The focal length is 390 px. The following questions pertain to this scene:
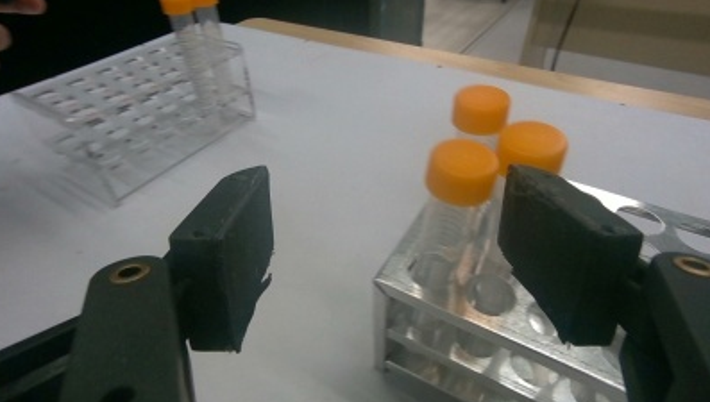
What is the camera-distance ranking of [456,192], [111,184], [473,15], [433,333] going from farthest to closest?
[473,15], [111,184], [433,333], [456,192]

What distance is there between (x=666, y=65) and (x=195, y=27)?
1532 mm

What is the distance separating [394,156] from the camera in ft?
1.102

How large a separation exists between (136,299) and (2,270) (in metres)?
0.271

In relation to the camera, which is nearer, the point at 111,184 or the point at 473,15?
the point at 111,184

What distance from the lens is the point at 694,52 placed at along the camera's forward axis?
1.207 meters

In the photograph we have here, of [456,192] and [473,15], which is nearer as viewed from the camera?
[456,192]

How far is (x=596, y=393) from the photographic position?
13.3 centimetres

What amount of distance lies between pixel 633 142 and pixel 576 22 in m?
1.223

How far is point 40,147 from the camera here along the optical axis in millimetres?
358

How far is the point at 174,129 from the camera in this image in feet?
1.052

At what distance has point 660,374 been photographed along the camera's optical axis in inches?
2.42

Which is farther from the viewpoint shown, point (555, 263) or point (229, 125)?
point (229, 125)

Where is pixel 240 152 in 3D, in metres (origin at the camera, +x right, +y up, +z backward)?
(-0.101, 0.043, -0.345)

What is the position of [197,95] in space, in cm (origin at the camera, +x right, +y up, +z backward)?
(-13.4, 9.0, -33.0)

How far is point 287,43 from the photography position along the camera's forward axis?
0.542m

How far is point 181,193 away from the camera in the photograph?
0.996ft

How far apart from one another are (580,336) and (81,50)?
96.1 cm

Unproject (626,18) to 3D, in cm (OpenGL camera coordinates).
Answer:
(88.6, 59.5, -124.0)

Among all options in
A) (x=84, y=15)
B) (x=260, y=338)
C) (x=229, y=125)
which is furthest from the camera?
(x=84, y=15)

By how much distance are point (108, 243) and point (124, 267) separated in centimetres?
23.5

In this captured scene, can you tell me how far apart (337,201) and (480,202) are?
18.7cm

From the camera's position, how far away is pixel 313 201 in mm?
295
